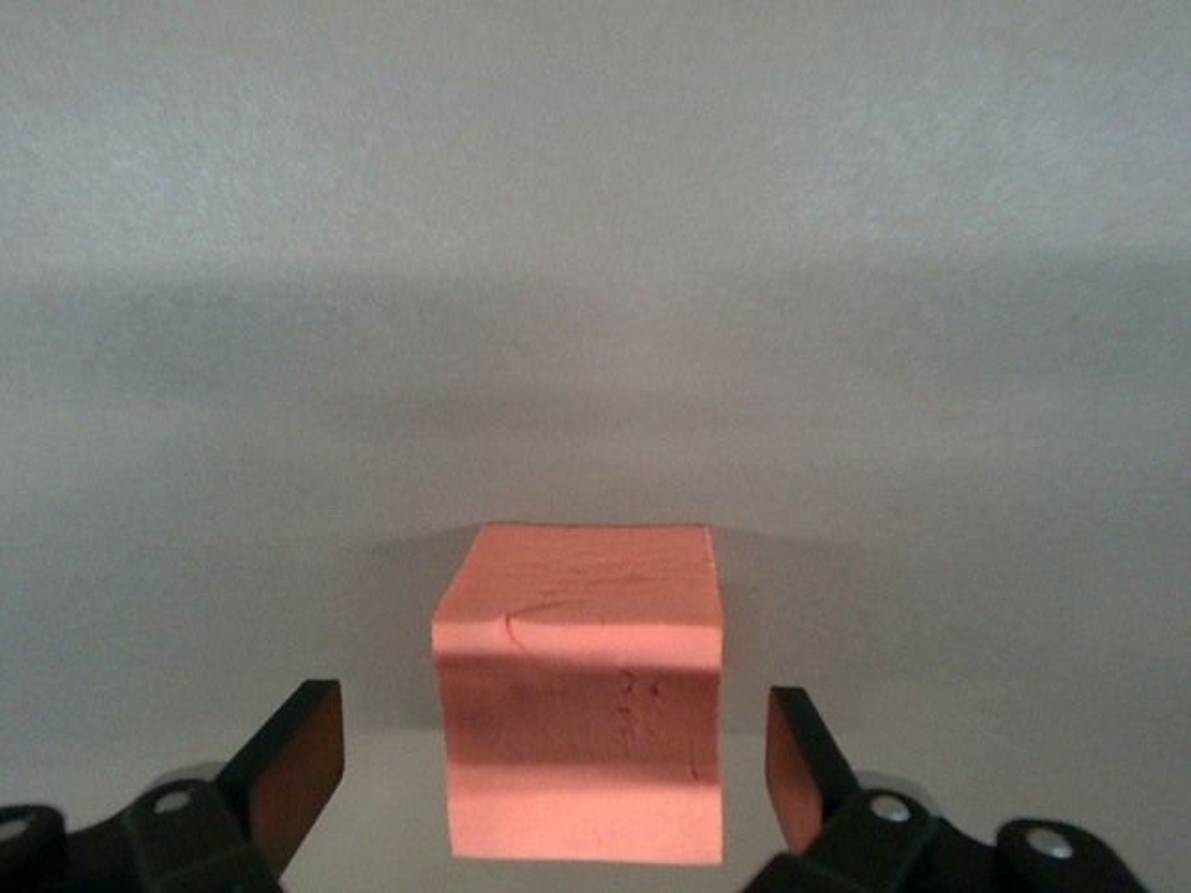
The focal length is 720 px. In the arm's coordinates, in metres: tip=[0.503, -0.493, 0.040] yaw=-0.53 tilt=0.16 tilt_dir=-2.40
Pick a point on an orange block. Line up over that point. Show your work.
Orange block: pixel (579, 717)
Where the gripper would land: (556, 727)
Error right in the image: about 0.007 m
Error up in the image: about 0.012 m
Image right, in the arm's axes = (cos(yaw), sin(yaw)) = (cos(-0.53), sin(-0.53)) = (0.863, -0.506)
Image up, in the arm's axes = (-sin(yaw), cos(yaw)) = (0.506, 0.863)
Move = error right * image right + error up * image up = 0.007 * (0.863, -0.506) + 0.012 * (0.506, 0.863) = (0.012, 0.007) m
Target = tip + move = (0.503, -0.493) + (0.012, 0.007) = (0.515, -0.486) m
Distance to move = sqrt(0.012^2 + 0.007^2) = 0.014 m
Lined up already (within 0.02 m)? 0.014 < 0.02, so yes
